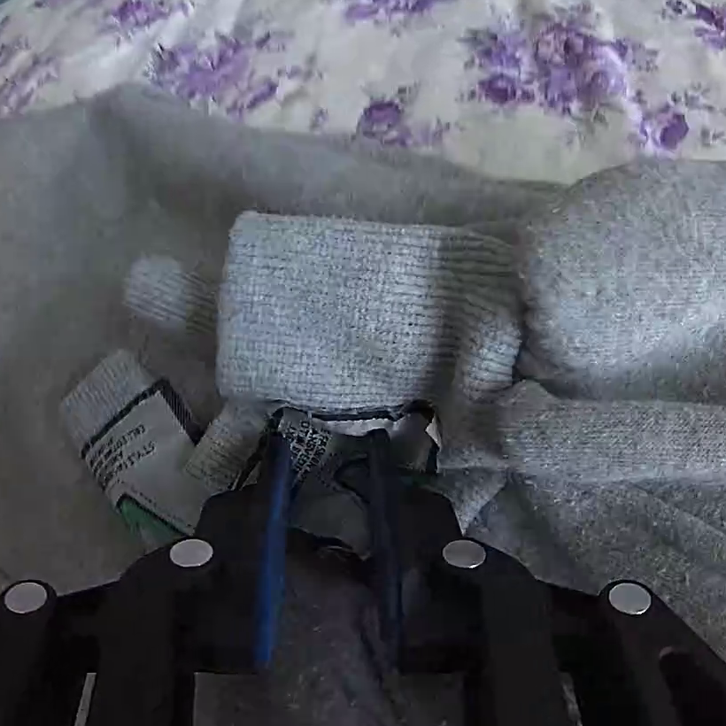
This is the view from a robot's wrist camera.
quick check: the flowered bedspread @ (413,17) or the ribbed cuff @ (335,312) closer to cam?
ribbed cuff
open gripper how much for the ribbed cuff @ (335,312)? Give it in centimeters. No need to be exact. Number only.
4
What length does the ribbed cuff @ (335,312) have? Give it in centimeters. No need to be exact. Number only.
6
